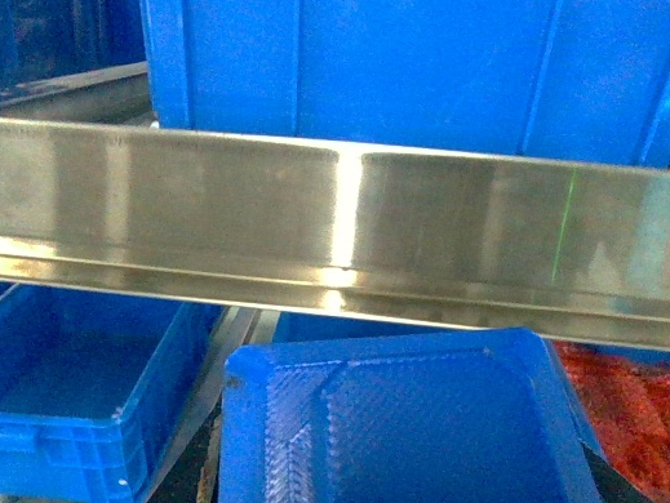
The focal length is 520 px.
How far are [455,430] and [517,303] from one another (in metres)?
0.244

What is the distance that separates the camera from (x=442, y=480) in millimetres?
63

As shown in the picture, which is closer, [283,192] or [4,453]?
[283,192]

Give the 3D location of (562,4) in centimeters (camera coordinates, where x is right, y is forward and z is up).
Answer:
(11.4, 27.3, 12.4)

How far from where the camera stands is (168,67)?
0.302 meters

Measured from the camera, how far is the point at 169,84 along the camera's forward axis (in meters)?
0.306

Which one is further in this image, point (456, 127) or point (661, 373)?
point (661, 373)

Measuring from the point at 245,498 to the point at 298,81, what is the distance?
271 millimetres

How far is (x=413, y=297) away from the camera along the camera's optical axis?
0.298 m

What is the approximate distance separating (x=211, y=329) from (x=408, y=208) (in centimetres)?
85.3

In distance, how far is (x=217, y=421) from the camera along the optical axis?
7.2 centimetres

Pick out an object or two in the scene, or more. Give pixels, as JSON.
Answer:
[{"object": "empty blue bin", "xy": [43, 392]}]

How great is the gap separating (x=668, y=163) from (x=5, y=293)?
0.920 meters

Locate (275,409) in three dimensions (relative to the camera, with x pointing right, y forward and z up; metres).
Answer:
(-0.008, 0.067, -0.021)

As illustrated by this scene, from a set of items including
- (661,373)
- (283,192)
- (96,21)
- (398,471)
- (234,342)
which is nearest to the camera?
(398,471)

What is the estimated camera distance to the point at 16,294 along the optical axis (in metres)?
0.872

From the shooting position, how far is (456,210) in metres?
0.268

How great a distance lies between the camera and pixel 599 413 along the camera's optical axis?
2.586 feet
